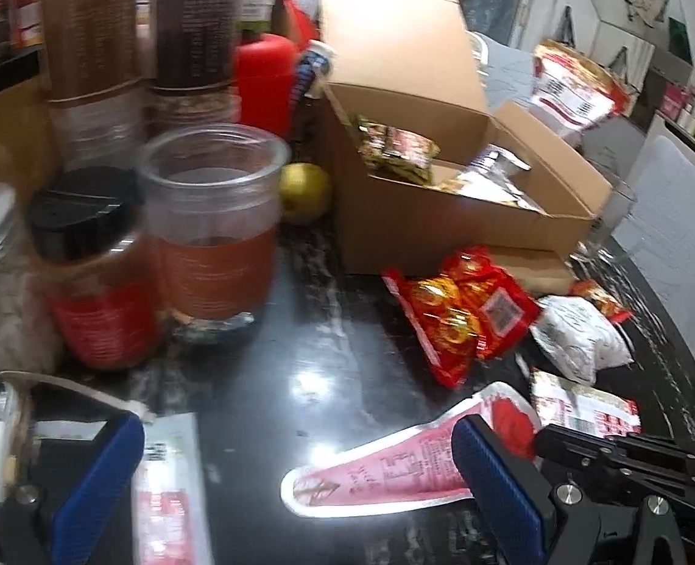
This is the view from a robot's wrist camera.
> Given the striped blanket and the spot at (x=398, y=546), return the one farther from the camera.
This image doesn't seem to have a striped blanket in it.
> Where in the image can you see a yellow-green fruit?
(x=305, y=185)
> From the camera's viewpoint, is the spot at (x=341, y=214) closer in than the spot at (x=431, y=401)? (Y/N)
N.
> Length of the straight line joining the spot at (x=387, y=11) and the spot at (x=257, y=508)? No need to be exact.
Around 587 mm.
> How far from the spot at (x=190, y=36) is the long white-and-red sachet @ (x=169, y=539)? No need to be exact.
Straight line: 271 mm.
